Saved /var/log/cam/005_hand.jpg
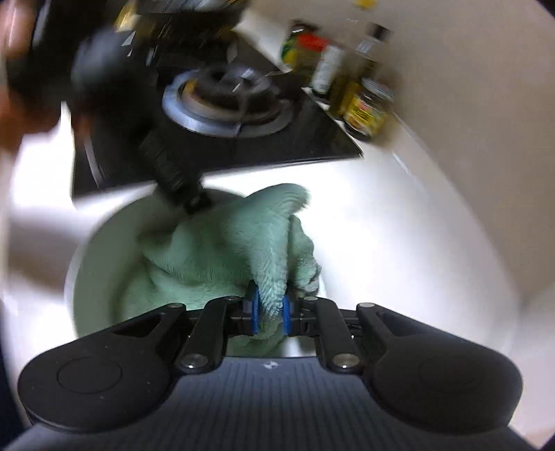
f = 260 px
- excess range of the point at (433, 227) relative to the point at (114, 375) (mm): 305
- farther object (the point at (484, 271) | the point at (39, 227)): point at (484, 271)
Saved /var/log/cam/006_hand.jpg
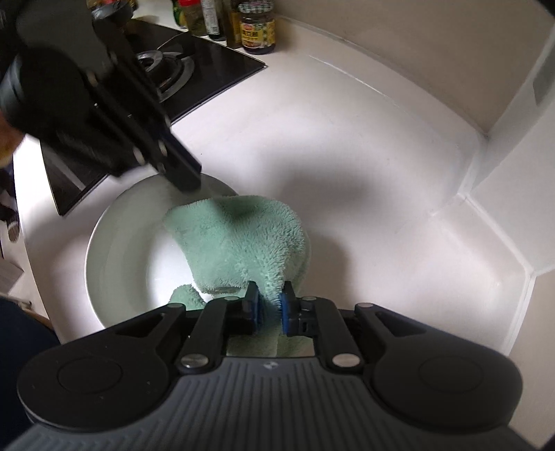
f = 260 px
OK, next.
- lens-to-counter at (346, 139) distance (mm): 347
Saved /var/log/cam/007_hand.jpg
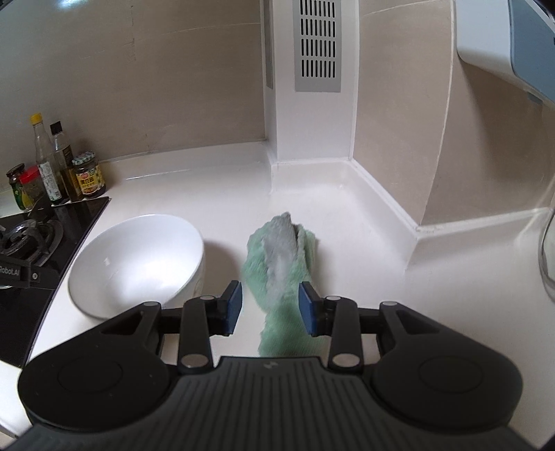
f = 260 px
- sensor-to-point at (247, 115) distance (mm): 572
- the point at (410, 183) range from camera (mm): 300
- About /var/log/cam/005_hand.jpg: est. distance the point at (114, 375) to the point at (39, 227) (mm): 321
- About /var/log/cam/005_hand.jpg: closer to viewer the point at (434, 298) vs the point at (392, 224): point at (434, 298)
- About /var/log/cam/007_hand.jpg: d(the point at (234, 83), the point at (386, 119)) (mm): 350
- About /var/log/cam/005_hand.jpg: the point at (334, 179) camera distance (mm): 364
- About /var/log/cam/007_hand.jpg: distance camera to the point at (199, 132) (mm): 583
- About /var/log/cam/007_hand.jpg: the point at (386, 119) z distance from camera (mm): 333
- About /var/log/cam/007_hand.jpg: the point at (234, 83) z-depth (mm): 519
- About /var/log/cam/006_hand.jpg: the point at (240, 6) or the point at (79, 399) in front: point at (79, 399)
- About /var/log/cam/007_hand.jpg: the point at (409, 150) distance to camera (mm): 290
